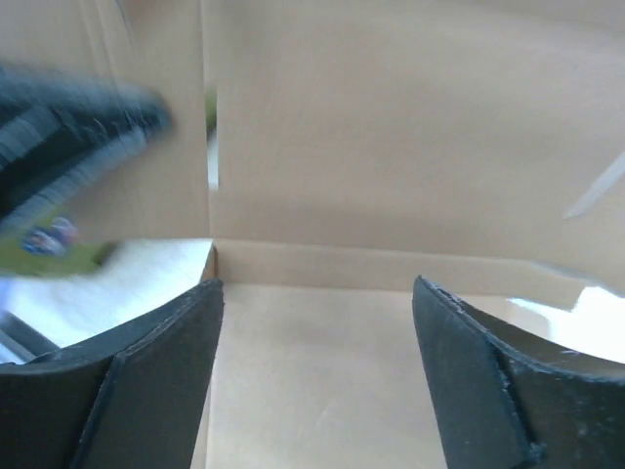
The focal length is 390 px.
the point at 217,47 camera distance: 0.13 m
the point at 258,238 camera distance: 0.21 m
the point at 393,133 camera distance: 0.15 m
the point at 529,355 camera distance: 0.07 m
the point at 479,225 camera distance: 0.21 m
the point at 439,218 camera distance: 0.20 m
